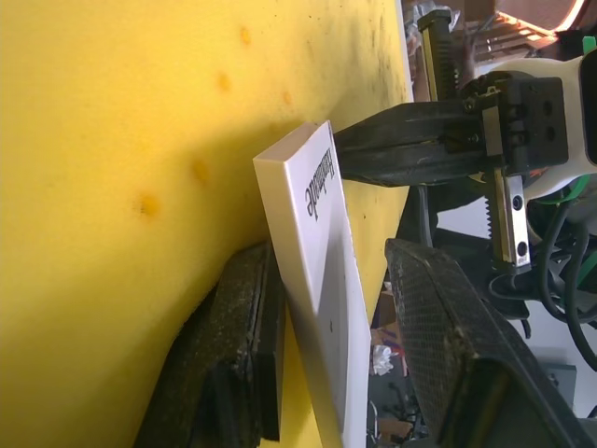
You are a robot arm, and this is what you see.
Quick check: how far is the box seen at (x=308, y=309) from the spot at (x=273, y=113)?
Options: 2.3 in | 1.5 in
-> 2.3 in
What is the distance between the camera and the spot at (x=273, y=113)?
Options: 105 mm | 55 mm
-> 105 mm
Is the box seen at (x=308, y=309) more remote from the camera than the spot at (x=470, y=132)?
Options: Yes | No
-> No
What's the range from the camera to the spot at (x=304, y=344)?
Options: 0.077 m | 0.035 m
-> 0.077 m
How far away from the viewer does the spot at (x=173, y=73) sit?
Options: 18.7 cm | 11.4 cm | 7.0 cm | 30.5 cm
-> 7.0 cm
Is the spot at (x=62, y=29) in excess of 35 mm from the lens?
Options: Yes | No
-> Yes
